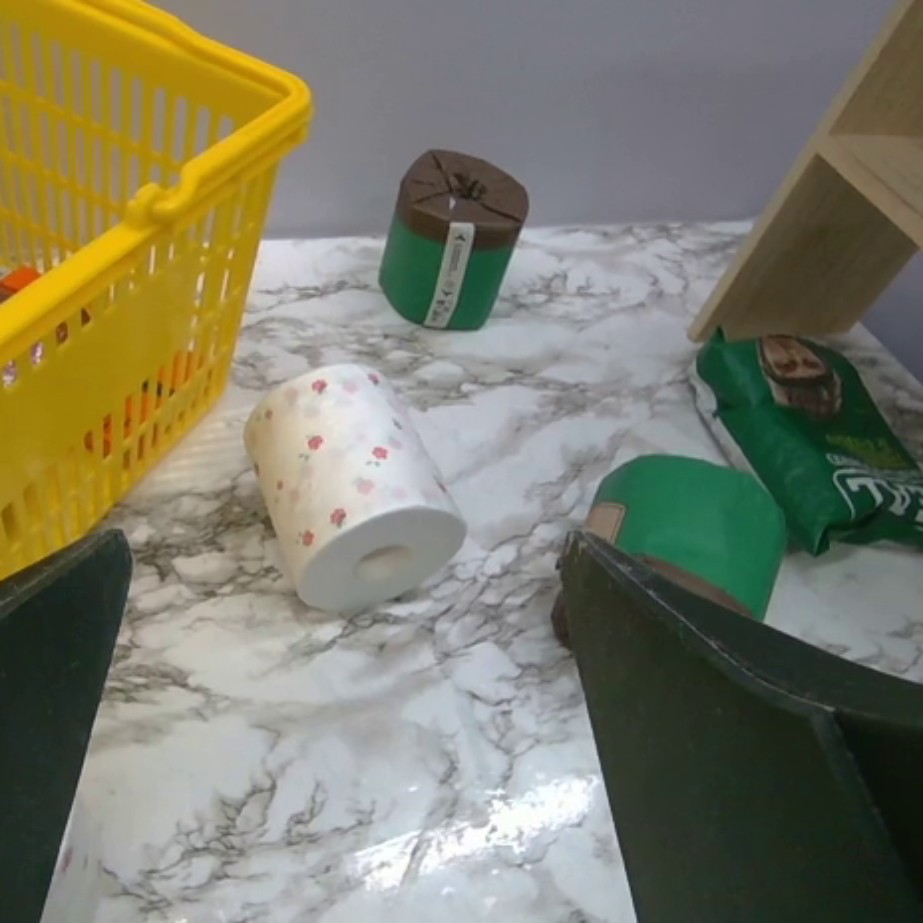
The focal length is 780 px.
The green roll @ [460, 215]: how wide? 102 mm
The white paper towel roll @ [367, 524]: how wide? 96 mm
Range to the white paper towel roll @ [367, 524]? 424 mm
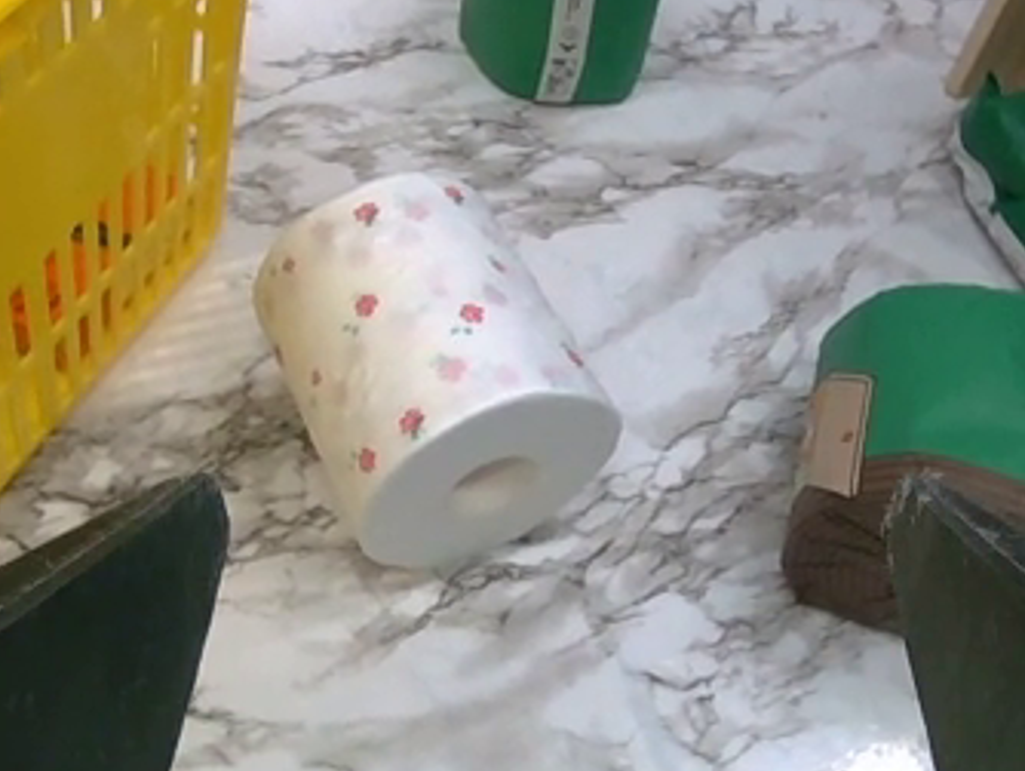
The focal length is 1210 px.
Range to the white paper towel roll @ [455, 413]? 408 mm
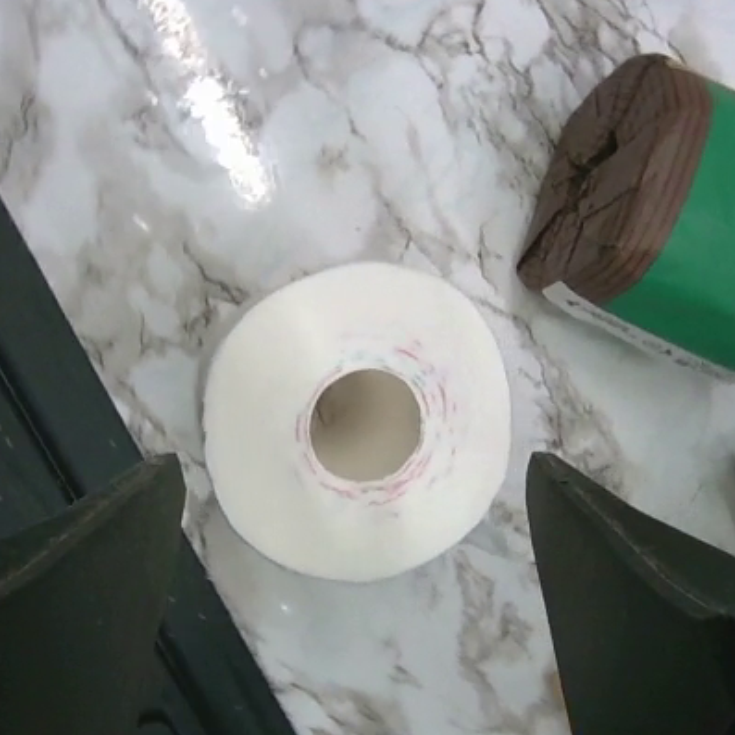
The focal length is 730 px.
Range to the white paper towel roll? 249 mm
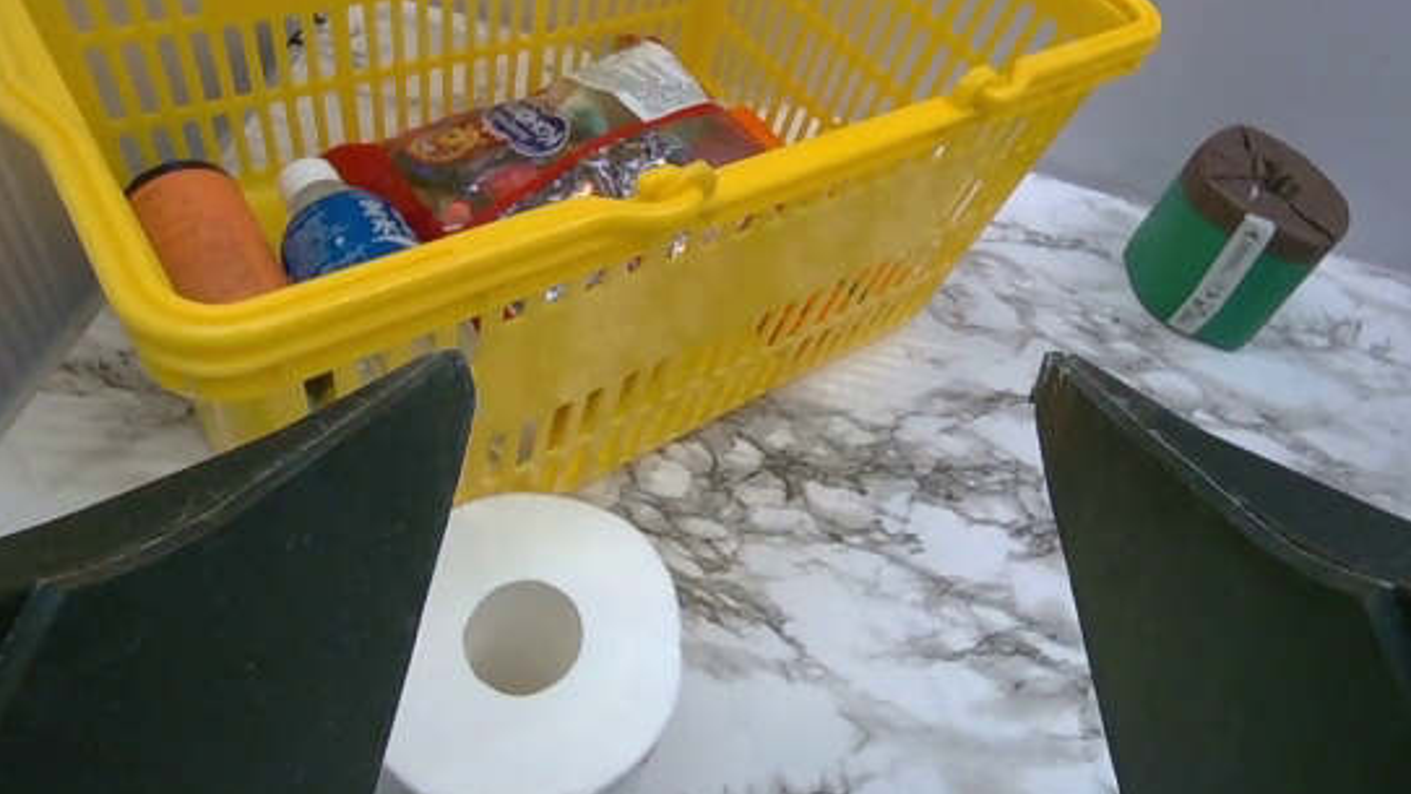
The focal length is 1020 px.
Range to the small bottle @ [344, 227]? 492 mm
